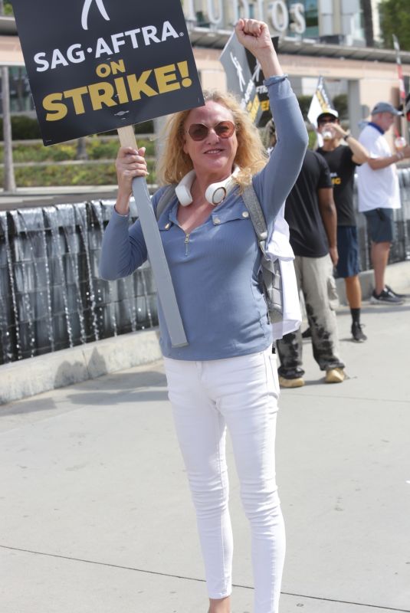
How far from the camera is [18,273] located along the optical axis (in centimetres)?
1319

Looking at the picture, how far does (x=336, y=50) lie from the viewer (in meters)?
50.5

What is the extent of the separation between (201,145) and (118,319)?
29.6ft

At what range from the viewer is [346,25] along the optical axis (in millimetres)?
59364

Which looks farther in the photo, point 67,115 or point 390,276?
point 390,276

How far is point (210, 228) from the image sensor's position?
5.75 metres

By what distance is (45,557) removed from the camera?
24.6 ft

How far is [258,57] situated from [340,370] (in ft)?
23.3

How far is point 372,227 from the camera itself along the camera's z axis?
18252mm

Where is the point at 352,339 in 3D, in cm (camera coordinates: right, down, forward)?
(130, 29, 1535)

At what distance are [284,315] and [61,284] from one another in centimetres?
799

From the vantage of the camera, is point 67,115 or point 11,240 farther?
point 11,240

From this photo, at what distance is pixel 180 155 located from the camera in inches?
247

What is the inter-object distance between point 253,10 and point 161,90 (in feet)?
145

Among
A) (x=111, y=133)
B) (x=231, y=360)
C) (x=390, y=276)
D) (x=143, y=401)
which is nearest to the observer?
(x=231, y=360)

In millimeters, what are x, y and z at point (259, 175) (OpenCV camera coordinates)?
(183, -442, 5853)

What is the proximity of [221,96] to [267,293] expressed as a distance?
705 mm

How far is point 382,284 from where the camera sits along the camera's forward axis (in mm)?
18581

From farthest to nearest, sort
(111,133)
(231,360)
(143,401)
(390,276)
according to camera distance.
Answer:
(111,133) → (390,276) → (143,401) → (231,360)

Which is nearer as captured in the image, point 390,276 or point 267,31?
point 267,31

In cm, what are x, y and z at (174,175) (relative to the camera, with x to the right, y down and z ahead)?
(-11, -47, 627)

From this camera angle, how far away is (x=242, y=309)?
226 inches

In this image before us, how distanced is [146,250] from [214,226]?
1.97ft
